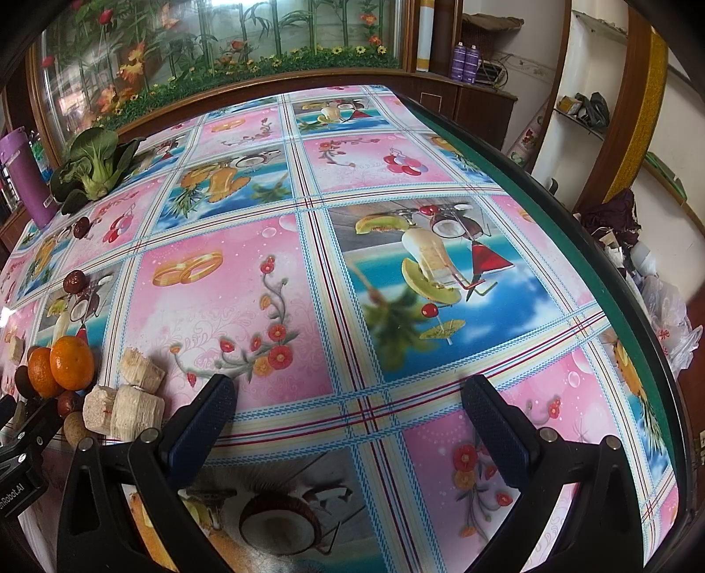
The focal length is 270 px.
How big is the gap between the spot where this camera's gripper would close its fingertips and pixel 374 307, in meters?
0.035

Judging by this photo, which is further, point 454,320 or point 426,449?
point 454,320

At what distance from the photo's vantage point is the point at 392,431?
0.102 meters

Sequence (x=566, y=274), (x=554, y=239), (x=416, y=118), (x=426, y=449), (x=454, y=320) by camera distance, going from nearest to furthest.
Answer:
1. (x=426, y=449)
2. (x=454, y=320)
3. (x=566, y=274)
4. (x=554, y=239)
5. (x=416, y=118)

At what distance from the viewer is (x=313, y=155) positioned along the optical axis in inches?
9.65

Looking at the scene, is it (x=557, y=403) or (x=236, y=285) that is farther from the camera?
(x=236, y=285)

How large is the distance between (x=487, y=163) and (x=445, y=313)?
0.736ft

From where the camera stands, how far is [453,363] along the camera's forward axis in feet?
0.392

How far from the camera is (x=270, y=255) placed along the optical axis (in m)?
0.160

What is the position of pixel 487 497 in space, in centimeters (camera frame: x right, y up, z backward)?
(5.9, -8.4, -8.0)

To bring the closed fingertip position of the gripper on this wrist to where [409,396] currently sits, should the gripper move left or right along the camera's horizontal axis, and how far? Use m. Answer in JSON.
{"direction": "right", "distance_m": 0.025}

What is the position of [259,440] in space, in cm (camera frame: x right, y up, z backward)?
(-3.7, -6.0, -9.8)

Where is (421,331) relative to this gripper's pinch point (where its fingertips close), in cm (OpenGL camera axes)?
(3.4, 2.0, -0.1)

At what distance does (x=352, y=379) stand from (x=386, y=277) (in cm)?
6.1

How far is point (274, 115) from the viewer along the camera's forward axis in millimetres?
324

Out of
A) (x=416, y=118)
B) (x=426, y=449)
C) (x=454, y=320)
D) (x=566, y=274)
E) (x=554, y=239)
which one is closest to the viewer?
(x=426, y=449)

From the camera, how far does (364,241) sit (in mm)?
167

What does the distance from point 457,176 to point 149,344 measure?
27.8 centimetres

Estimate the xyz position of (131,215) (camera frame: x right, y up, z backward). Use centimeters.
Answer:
(-22.0, 8.3, -19.9)

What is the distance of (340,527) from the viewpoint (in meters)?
0.077

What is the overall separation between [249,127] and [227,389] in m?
0.359

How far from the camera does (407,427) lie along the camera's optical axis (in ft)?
0.336

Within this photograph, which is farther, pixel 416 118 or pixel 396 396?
pixel 416 118

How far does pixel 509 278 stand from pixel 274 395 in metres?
0.151

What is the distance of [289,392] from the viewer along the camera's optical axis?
0.112 metres

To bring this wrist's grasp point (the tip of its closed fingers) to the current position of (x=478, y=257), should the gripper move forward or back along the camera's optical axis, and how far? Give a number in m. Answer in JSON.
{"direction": "forward", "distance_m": 0.032}

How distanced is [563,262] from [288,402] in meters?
0.213
